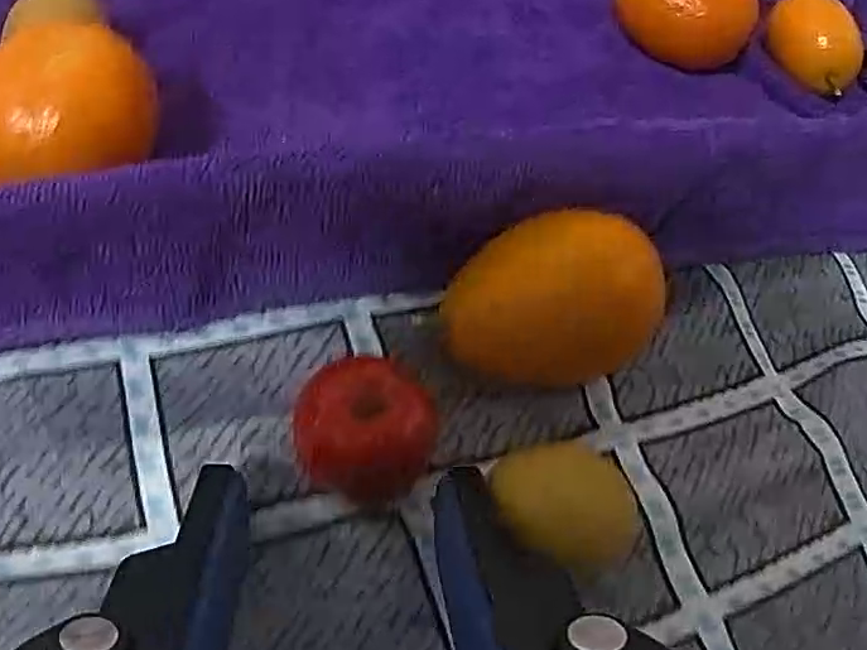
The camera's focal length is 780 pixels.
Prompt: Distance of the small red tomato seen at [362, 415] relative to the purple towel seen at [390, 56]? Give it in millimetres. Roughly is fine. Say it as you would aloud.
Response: one hundred nine millimetres

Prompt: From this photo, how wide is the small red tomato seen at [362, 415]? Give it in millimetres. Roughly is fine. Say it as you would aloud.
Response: twenty-two millimetres

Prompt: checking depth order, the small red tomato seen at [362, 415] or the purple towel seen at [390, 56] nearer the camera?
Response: the small red tomato

